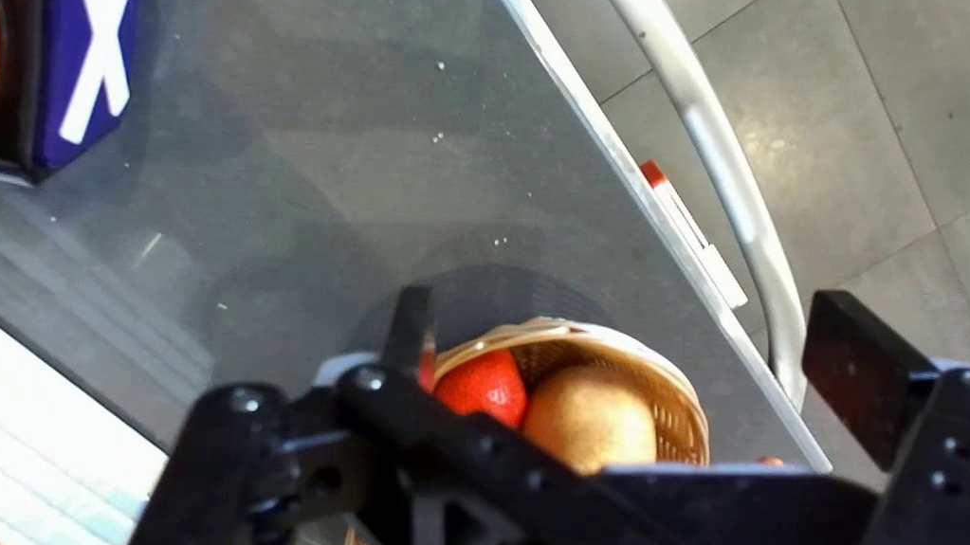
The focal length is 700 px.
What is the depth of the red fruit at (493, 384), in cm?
33.7
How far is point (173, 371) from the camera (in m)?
0.35
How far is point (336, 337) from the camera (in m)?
0.35
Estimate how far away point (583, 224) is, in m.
0.33
